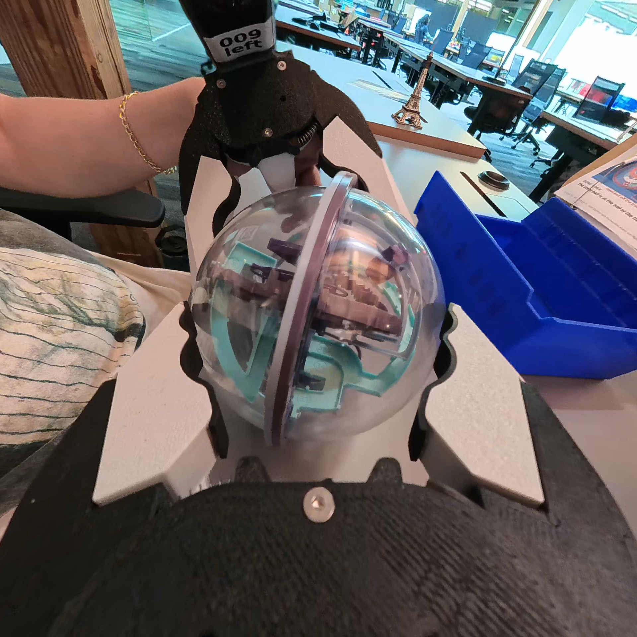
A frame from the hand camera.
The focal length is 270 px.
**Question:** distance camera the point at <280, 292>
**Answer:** 10.9 centimetres

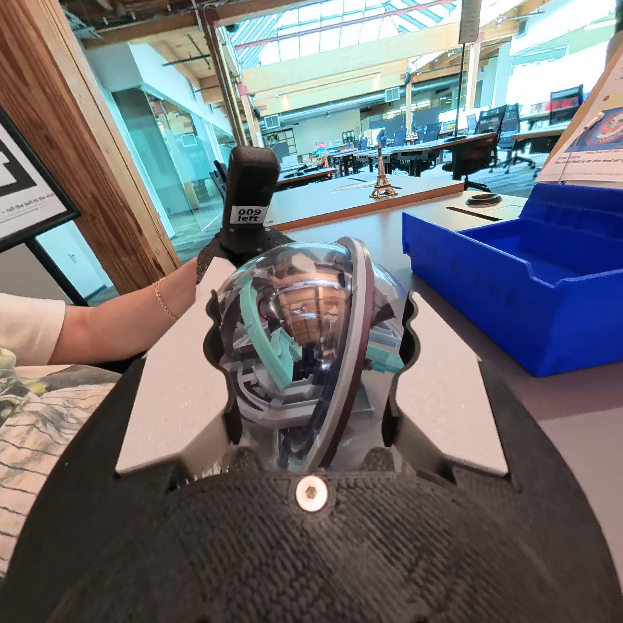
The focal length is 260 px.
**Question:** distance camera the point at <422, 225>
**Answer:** 35.8 centimetres

